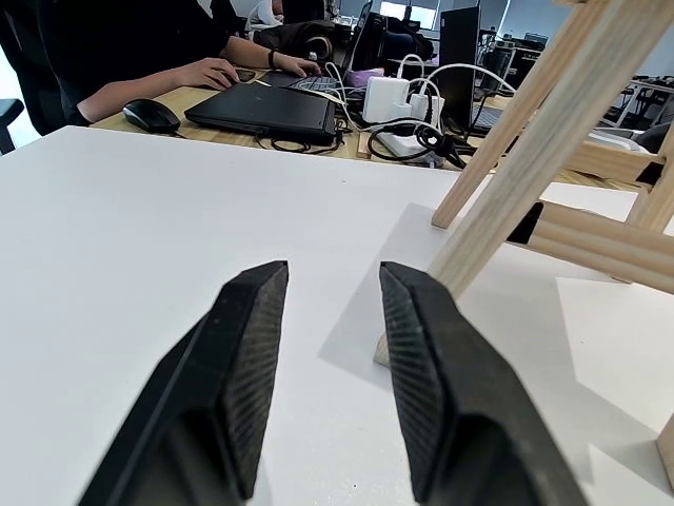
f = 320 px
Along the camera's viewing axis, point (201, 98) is 69.3 cm out.
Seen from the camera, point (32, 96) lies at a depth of 97.1 cm.
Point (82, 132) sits 44.0 cm from the camera.
